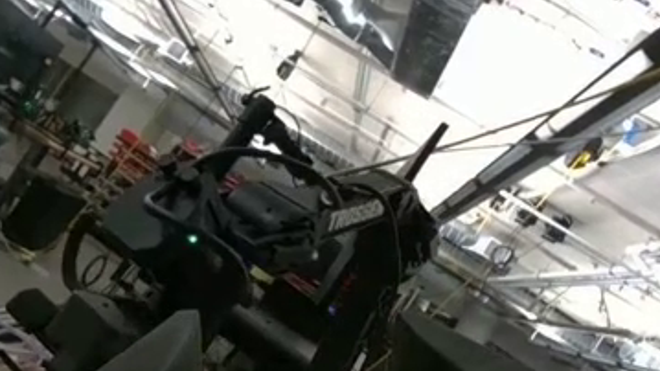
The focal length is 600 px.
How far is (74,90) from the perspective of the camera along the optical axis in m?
4.502

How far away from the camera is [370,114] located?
490.1 cm

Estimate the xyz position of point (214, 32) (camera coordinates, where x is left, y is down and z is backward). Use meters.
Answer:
(0.935, -1.219, -4.764)

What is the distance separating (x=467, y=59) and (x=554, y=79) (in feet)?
1.799

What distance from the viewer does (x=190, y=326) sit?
92mm

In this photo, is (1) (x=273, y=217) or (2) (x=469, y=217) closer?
(1) (x=273, y=217)

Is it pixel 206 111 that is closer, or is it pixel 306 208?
pixel 306 208

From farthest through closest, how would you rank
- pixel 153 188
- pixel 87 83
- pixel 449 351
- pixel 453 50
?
1. pixel 87 83
2. pixel 453 50
3. pixel 153 188
4. pixel 449 351

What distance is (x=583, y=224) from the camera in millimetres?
4661

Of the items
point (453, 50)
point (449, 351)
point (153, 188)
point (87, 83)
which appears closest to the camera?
point (449, 351)

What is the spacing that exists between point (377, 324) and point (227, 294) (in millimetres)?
336

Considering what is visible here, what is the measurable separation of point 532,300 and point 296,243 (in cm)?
476.8

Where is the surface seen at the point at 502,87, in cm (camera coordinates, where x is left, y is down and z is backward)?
(-108.5, -62.1, -406.8)

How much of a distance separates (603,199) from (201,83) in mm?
3161

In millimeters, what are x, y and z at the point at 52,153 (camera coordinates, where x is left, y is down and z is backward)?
(1969, -235, -4021)

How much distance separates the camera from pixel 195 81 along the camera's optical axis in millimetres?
4786

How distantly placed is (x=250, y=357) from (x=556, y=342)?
427.1 cm

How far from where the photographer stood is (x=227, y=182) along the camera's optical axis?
0.397 m

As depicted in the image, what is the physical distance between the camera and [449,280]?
4.838 metres

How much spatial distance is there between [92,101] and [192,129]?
0.803 m

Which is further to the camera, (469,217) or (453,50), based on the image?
(469,217)

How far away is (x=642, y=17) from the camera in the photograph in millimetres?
3041

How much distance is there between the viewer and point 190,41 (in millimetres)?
4694
